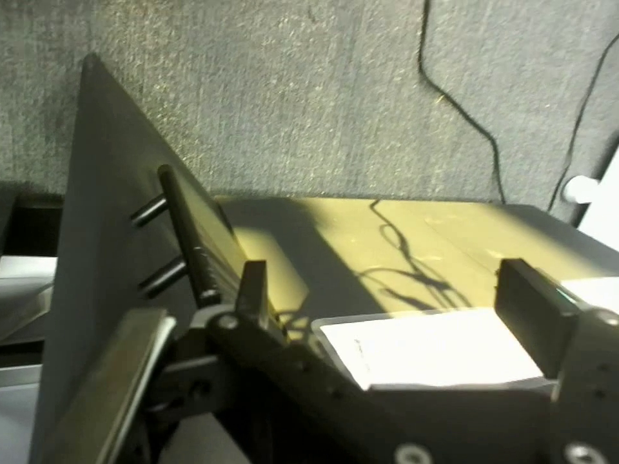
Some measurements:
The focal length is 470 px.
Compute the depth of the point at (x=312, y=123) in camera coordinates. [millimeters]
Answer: Approximately 919 mm.
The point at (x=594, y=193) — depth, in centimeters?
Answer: Approximately 125.5 cm.
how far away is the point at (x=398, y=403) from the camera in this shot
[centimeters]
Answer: Approximately 8.8 cm.
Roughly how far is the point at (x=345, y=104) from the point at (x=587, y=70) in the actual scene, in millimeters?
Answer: Approximately 611 mm.
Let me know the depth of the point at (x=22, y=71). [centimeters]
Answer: Approximately 73.0 cm.
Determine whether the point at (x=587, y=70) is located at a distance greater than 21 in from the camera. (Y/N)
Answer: Y.
